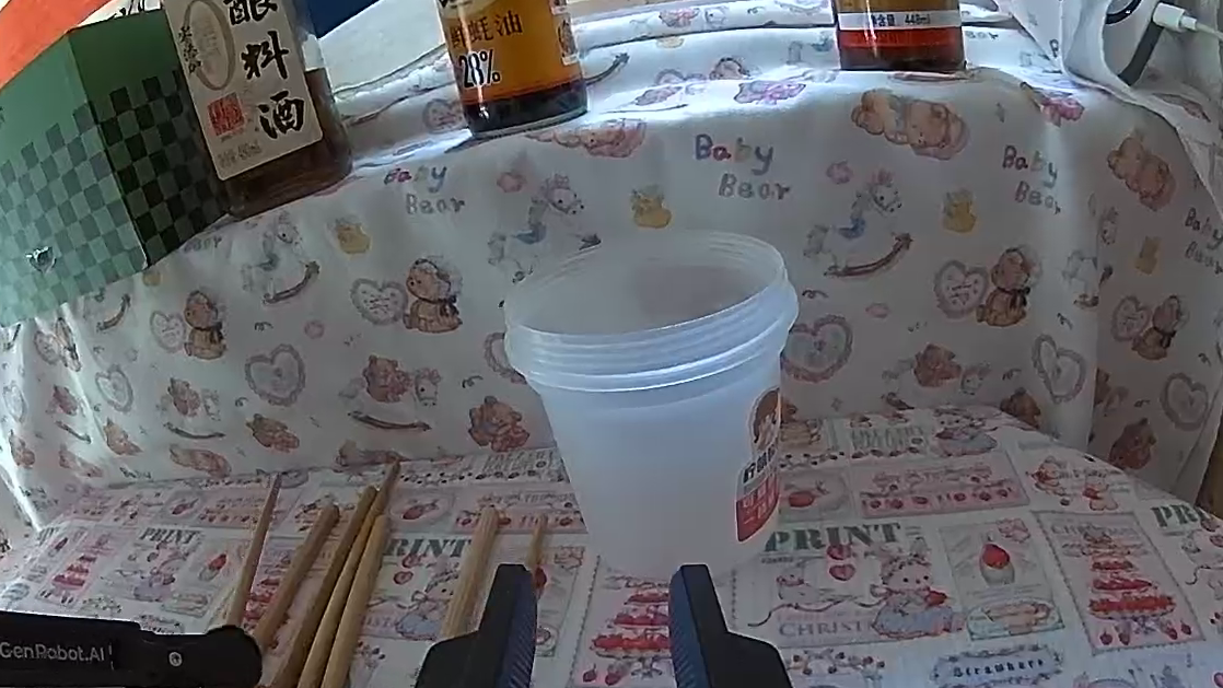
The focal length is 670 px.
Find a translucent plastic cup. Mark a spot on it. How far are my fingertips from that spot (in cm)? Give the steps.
Where the fingertips would meet: pixel (609, 596), depth ~ 12.9 cm
Translucent plastic cup: pixel (648, 348), depth ~ 18.4 cm
Ahead = object depth - fingertip depth = 18.4 - 12.9 = 5.5 cm
Right of the fingertips ~ 1.1 cm
Down from the fingertips ~ -5.4 cm
Straight-line distance = sqrt(ahead**2 + right**2 + down**2) = sqrt(5.5**2 + 1.1**2 + (-5.4)**2) = 7.8 cm
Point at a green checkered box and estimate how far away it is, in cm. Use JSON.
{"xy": [83, 175], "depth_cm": 24.3}
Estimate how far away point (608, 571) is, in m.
0.251
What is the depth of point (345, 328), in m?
0.308
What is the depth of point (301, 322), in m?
0.307
